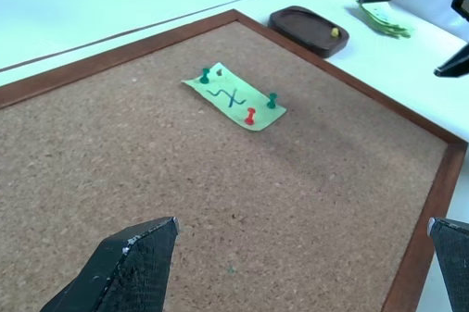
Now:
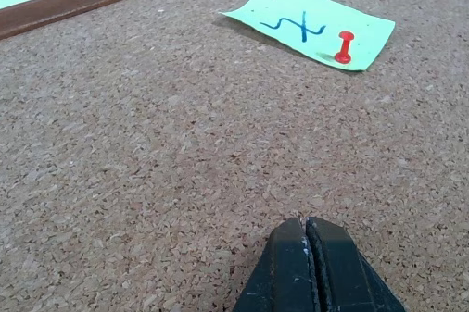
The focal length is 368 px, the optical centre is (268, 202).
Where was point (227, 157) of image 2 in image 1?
[186, 180]
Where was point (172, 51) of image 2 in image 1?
[146, 111]
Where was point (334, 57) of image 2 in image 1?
[244, 120]
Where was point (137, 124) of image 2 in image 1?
[133, 159]
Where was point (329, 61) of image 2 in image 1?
[241, 123]
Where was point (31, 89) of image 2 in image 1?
[64, 134]
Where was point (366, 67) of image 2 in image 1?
[262, 128]
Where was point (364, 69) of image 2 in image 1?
[261, 130]
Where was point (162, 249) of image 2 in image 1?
hidden
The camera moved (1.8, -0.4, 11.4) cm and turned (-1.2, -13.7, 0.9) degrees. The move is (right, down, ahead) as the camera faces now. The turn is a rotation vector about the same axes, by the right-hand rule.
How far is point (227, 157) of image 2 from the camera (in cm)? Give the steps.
Same point in image 1: (186, 180)
Lens distortion: small
Corrected for the turn = (186, 180) rotated by (1.2, 13.7, -0.9) degrees = (275, 173)
Disparity in x = 275 − 227 = 48 px
Pixels from centre = 275 − 268 = 7 px
Depth = (focal length × move right − pixels from centre × move ahead) / disparity = (368 × 1.8 − 7 × 11.4) / 48 = (662.4 − 79.8) / 48 = 582.6 / 48 = 12.1 cm
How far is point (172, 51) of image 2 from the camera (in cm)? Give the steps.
Same point in image 1: (146, 111)
Lens distortion: small
Corrected for the turn = (146, 111) rotated by (1.2, 13.7, -0.9) degrees = (236, 109)
Disparity in x = 236 − 172 = 64 px
Pixels from centre = 236 − 268 = -32 px
Depth = (focal length × move right − pixels from centre × move ahead) / disparity = (368 × 1.8 − (-32) × 11.4) / 64 = (662.4 − (-364.8)) / 64 = 1027.2 / 64 = 16.1 cm
